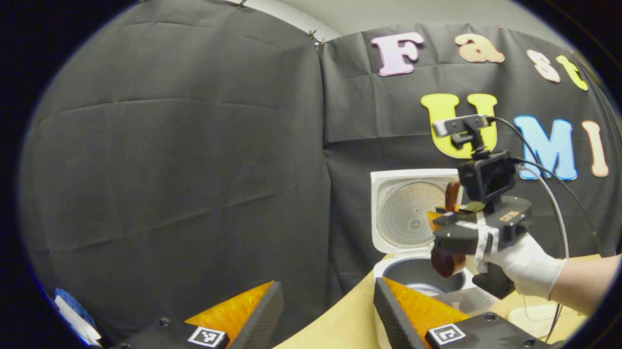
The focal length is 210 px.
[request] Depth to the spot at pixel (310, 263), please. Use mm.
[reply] 947 mm
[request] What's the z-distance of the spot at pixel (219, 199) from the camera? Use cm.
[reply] 68.3 cm
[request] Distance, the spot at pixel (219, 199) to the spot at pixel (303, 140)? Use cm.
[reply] 51.8 cm
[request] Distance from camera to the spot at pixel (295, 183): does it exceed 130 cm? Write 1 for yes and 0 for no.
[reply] 0
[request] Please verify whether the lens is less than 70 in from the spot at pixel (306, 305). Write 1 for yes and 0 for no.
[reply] 1
